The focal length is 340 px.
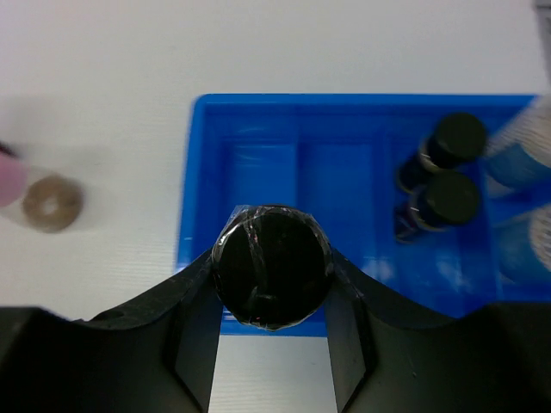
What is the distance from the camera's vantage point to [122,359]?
52 mm

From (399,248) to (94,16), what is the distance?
0.46 metres

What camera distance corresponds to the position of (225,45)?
0.40 m

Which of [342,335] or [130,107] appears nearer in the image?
[342,335]

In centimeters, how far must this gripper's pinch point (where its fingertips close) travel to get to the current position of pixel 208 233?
17.6

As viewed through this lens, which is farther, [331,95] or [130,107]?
[130,107]

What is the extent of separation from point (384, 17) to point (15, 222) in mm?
477

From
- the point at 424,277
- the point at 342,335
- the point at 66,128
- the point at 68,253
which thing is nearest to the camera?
the point at 342,335

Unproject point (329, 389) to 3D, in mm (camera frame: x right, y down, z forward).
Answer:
(52, 168, 307)

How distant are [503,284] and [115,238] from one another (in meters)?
0.36

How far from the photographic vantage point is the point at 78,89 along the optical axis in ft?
1.30

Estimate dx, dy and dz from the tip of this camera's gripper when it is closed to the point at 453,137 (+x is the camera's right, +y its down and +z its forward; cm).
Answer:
(13.2, -7.0, 9.7)

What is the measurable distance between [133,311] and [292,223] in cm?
5.3

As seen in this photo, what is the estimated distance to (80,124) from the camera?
1.260ft

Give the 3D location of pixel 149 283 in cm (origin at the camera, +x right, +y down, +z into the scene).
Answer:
(-12.3, 7.8, 33.7)

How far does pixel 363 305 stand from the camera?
0.08 m

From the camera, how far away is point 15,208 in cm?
35.7

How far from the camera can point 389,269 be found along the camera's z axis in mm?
313

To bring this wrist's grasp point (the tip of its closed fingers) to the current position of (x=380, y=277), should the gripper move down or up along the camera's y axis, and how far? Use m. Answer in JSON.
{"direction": "down", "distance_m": 0.047}

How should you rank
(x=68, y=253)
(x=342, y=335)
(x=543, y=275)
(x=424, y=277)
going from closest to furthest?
(x=342, y=335), (x=543, y=275), (x=424, y=277), (x=68, y=253)

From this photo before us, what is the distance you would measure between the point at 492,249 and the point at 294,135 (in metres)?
0.20

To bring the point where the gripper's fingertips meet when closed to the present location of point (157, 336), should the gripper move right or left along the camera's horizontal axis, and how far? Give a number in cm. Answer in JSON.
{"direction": "left", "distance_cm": 2.2}

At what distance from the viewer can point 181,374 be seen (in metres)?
0.08

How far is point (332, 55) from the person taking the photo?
0.39 metres

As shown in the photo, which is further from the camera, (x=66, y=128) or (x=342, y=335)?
(x=66, y=128)

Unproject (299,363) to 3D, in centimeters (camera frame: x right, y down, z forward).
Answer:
(2.5, 14.7, 31.3)
